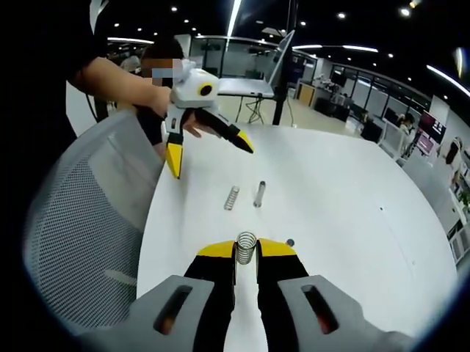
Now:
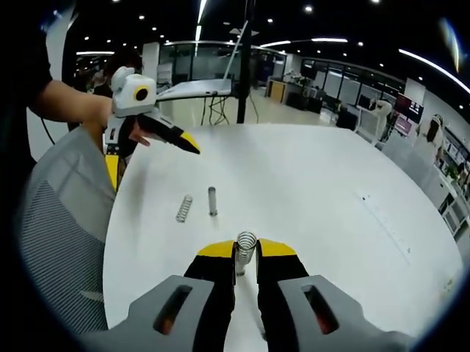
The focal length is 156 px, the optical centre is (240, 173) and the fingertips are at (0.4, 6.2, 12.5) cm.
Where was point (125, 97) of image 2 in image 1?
[188, 90]
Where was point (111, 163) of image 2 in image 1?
[174, 151]
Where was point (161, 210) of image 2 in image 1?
[210, 197]
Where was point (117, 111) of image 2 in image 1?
[179, 102]
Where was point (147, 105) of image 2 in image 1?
[209, 100]
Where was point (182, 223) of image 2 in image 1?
[229, 211]
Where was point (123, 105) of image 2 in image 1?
[186, 97]
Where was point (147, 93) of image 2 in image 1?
[211, 89]
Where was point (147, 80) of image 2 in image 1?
[212, 77]
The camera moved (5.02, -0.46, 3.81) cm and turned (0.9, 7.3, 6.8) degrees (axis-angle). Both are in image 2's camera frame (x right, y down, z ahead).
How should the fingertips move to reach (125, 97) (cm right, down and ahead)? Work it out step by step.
Same point in image 1: (188, 90)
Lens distortion: too large to triangulate
Estimated depth ≈ 16.6 cm
Right of the camera ≈ -17.5 cm
Down from the camera ≈ -11.5 cm
Offset = (right, down, depth) − fingertips = (-17.5, -11.5, 16.6) − (0.4, 6.2, 12.5) = (-17.9, -17.7, 4.1) cm
Between the fingers? no
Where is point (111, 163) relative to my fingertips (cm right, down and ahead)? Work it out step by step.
Same point in image 1: (174, 151)
Lens distortion: too large to triangulate
Estimated depth ≈ 15.0 cm
Right of the camera ≈ -16.6 cm
Down from the camera ≈ -1.3 cm
Offset = (right, down, depth) − fingertips = (-16.6, -1.3, 15.0) − (0.4, 6.2, 12.5) = (-17.0, -7.5, 2.5) cm
Between the fingers? no
